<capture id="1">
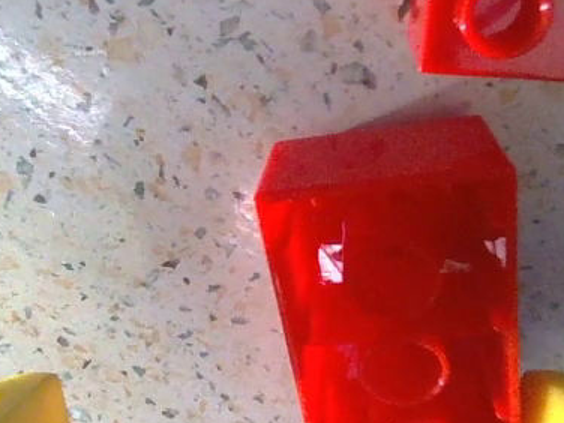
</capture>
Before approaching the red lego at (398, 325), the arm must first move 1.5 cm right and 1.8 cm up.
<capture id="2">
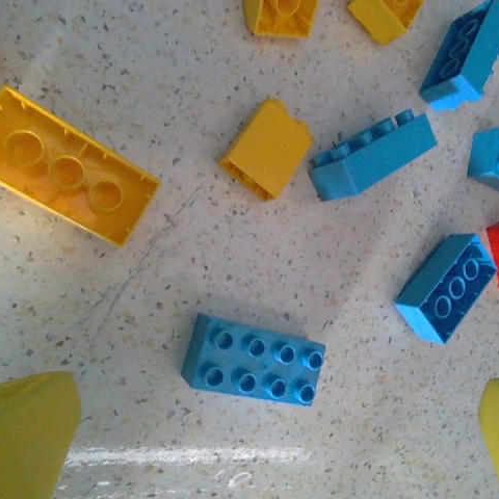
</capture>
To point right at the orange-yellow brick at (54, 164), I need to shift 8.5 cm left and 3.2 cm up.
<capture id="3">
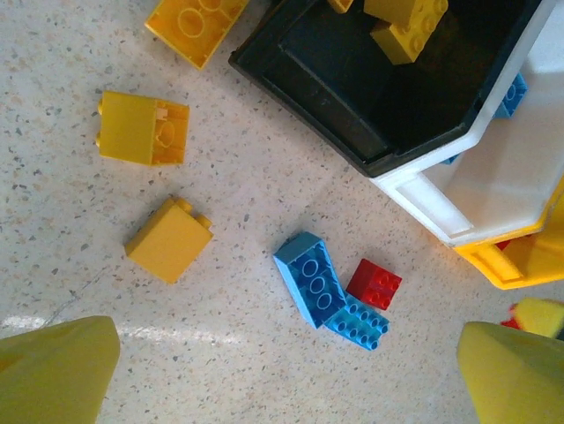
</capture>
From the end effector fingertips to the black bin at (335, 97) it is 13.6 cm.
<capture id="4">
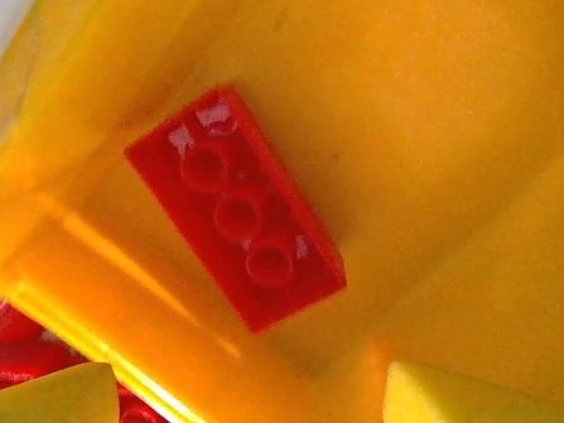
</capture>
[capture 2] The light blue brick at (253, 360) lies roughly 9.6 cm from the fingertips.
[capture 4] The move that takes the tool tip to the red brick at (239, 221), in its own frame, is 0.3 cm left, 0.9 cm up and 4.8 cm forward.
